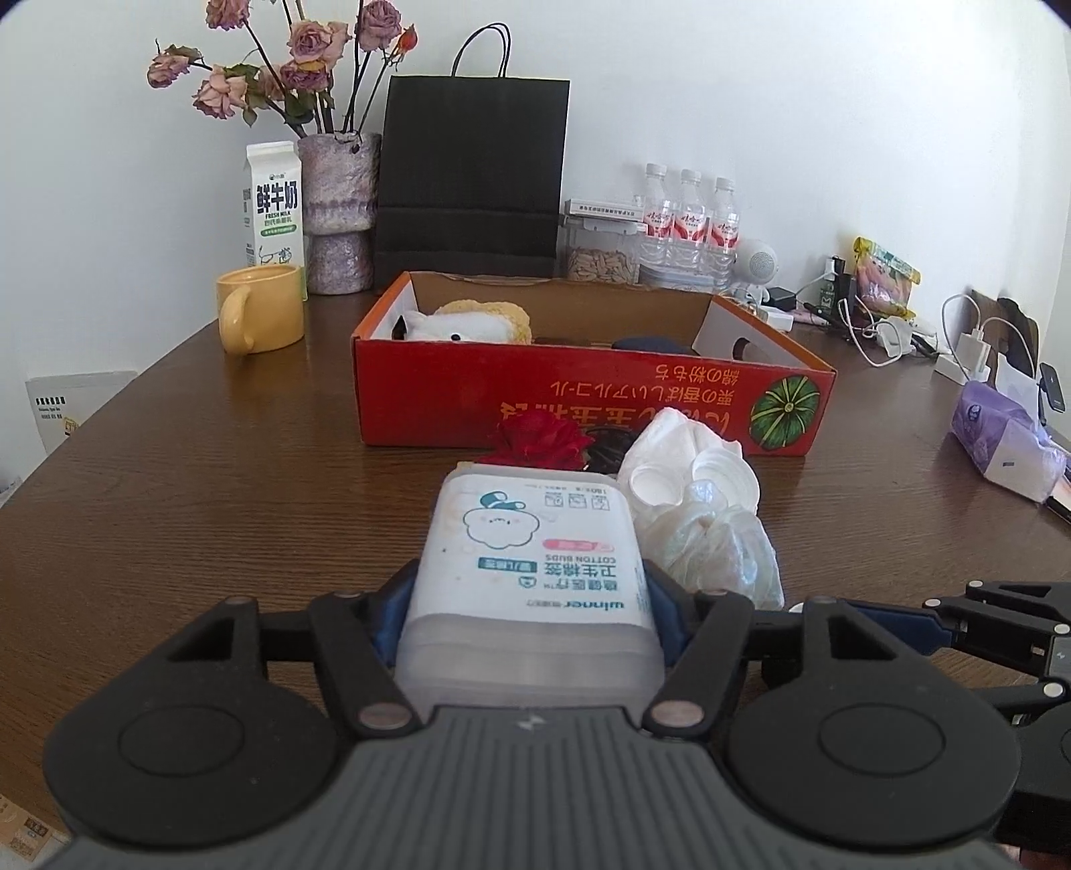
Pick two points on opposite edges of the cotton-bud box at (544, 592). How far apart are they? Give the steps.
Actual size ≈ 5.6 cm
Edges: (413, 590), (647, 594)
Size in the image = √((647 - 413)² + (594 - 590)²) = 234 px
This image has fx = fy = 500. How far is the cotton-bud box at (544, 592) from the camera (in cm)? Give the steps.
Depth = focal length · actual size / size in the image = 500 · 5.6 / 234 = 12.0 cm
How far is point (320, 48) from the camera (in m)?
0.413
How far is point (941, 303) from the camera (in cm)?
86.1
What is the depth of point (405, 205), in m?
0.619
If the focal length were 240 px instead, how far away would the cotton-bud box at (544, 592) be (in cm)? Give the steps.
Depth = focal length · actual size / size in the image = 240 · 5.6 / 234 = 5.7 cm
